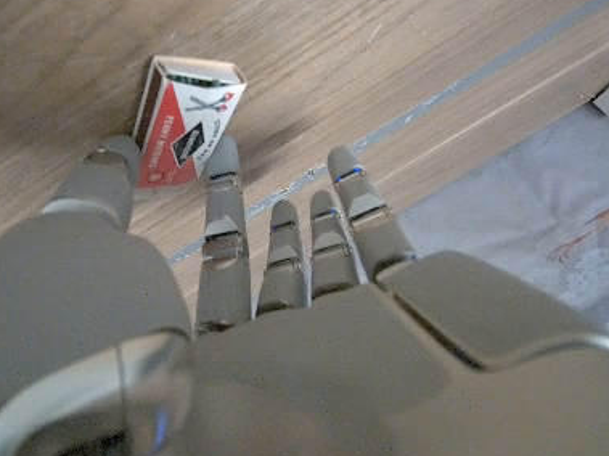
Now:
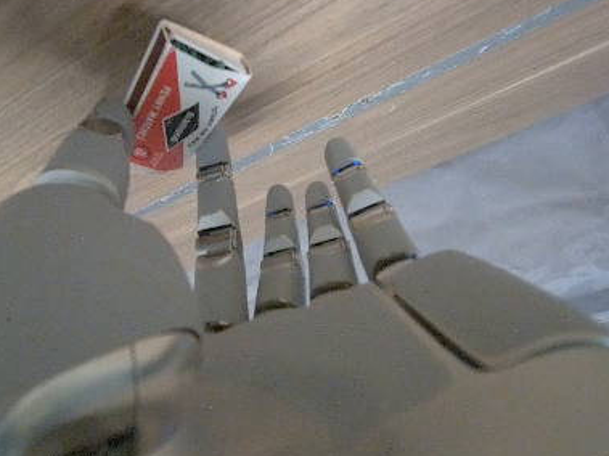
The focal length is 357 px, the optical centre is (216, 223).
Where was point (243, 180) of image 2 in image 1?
hidden
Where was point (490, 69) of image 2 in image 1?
[417, 134]
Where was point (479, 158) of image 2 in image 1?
[419, 211]
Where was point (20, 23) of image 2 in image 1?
out of view
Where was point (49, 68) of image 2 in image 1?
out of view
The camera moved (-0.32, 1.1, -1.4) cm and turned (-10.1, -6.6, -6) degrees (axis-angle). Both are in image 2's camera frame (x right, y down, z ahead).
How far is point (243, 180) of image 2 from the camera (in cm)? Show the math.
Same point in image 1: hidden, so can't triangulate
Depth ≈ 31.7 cm
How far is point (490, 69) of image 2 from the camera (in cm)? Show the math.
Same point in image 1: (417, 134)
Lens distortion: small, but non-square pixels can throw off triangulation
Depth ≈ 27.4 cm
